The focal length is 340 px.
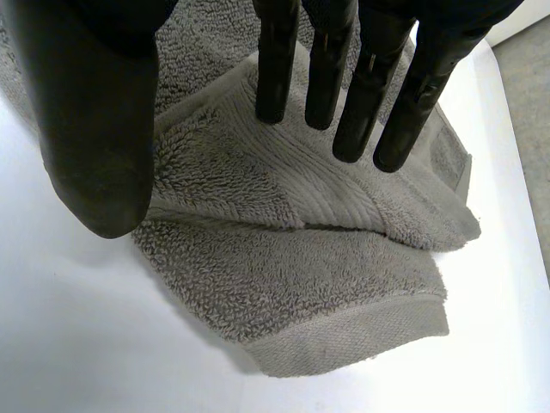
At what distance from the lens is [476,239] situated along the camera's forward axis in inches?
15.82

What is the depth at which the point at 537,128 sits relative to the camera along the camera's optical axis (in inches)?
24.73

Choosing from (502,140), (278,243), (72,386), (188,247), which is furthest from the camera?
(502,140)

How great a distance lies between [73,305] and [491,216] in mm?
500

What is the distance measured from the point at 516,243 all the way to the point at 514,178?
0.475ft

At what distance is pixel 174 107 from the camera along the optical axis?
180mm

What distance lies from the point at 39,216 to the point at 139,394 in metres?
0.082

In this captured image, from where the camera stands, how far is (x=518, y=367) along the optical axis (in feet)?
1.229

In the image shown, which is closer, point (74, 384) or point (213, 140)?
point (74, 384)

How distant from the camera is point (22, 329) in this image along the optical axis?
0.392 ft

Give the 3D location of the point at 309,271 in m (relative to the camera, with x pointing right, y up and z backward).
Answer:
(0.020, -0.036, -0.181)

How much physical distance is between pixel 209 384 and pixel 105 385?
45 millimetres

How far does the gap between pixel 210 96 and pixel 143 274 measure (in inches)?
4.07

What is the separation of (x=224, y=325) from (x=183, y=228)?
51mm

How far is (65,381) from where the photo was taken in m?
0.123

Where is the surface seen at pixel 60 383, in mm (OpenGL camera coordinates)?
(-77, -65, -122)

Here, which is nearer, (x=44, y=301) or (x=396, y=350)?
(x=44, y=301)

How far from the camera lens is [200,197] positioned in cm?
16.0

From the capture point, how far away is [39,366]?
0.120 m

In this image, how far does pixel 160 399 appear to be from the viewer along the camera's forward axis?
140 mm

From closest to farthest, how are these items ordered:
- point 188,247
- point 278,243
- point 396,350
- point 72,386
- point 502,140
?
1. point 72,386
2. point 188,247
3. point 278,243
4. point 396,350
5. point 502,140

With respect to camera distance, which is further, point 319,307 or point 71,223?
point 319,307

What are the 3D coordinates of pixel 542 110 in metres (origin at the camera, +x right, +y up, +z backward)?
(0.512, 0.176, -0.634)
